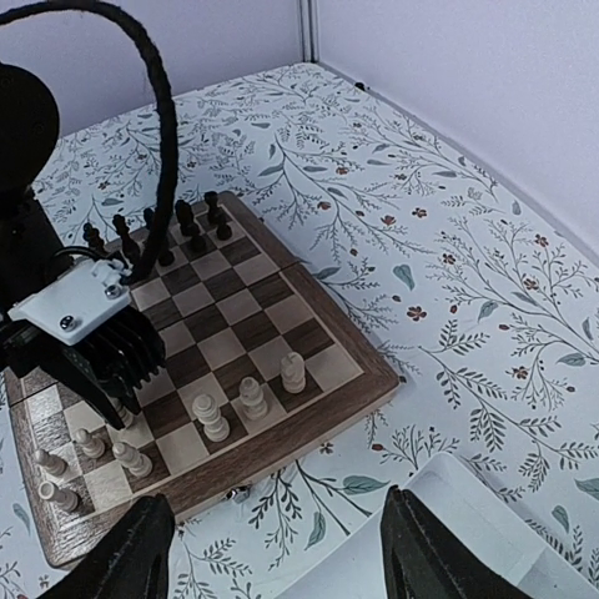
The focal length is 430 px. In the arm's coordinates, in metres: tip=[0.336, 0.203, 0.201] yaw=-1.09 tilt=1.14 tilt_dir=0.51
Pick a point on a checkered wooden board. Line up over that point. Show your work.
Checkered wooden board: at (230, 308)
Spot straight below the gripper: (296, 566)
Offset right in the picture: about -0.045 m
Offset up in the picture: about 0.201 m
Picture right, in the arm's axes = (cos(yaw), sin(yaw)) = (cos(-1.09), sin(-1.09)) = (0.462, -0.887)
Picture up, in the arm's axes = (-sin(yaw), cos(yaw)) = (0.887, 0.462)
Move = offset right * picture right + offset up * picture up = -0.045 * (0.462, -0.887) + 0.201 * (0.887, 0.462) = (0.157, 0.133) m
Goal = tip + move = (0.336, 0.203) + (0.157, 0.133) = (0.493, 0.336) m
Length of the move = sqrt(0.157^2 + 0.133^2) = 0.206 m
Lined up to begin with (within 0.02 m)? 0.206 >= 0.02, so no
